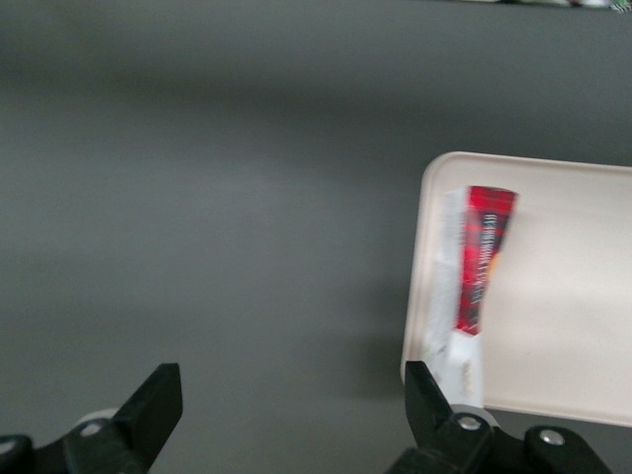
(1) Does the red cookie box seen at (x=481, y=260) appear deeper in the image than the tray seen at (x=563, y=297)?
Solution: no
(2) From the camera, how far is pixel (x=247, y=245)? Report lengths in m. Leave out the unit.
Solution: 0.427
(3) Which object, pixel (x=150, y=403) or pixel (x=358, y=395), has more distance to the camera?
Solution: pixel (x=358, y=395)
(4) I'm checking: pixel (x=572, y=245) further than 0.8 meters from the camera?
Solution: no
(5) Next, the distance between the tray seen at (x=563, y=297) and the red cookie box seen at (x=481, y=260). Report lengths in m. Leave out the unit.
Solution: 0.166
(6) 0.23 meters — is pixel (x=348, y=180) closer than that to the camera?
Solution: no
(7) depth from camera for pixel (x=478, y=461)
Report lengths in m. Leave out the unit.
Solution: 0.089
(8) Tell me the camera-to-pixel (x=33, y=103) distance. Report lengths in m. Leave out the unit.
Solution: 0.443
